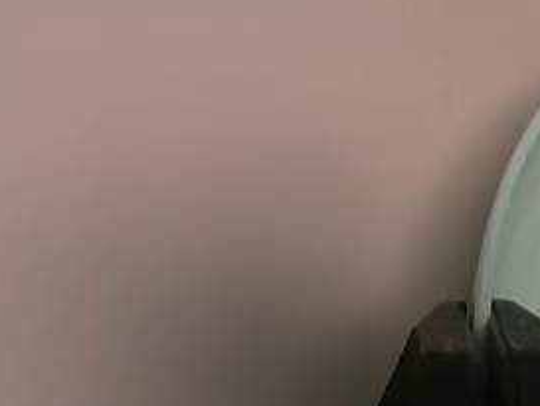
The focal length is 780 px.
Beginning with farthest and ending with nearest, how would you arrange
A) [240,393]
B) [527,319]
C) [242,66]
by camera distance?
[242,66]
[240,393]
[527,319]

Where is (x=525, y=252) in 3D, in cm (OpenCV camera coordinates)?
(5.9, 1.1, 17.0)

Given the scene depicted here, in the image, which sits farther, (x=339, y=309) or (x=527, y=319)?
(x=339, y=309)

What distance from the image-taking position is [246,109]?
0.186 meters

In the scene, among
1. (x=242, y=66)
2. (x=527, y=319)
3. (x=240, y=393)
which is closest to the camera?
(x=527, y=319)

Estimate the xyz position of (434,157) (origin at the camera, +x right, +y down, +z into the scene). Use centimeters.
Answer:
(3.9, -1.1, 18.2)

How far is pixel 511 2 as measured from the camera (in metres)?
0.202

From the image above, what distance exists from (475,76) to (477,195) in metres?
0.033

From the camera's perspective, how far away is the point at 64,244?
0.560 ft

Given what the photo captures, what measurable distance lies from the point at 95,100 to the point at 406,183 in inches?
2.89

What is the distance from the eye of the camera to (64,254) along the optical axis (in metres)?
0.170

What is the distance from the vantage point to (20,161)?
0.587ft

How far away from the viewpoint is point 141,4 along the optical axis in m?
0.198

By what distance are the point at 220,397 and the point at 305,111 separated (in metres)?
0.070

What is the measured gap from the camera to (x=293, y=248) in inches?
6.74

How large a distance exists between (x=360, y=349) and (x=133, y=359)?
0.151 feet

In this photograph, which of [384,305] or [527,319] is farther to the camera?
[384,305]

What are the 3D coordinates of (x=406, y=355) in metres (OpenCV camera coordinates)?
(0.022, 0.024, 0.121)

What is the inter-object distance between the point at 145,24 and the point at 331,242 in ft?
0.233

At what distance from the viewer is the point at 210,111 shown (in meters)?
0.185

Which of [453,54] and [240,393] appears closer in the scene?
[240,393]

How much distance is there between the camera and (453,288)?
16.7 cm

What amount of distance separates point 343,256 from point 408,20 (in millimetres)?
68
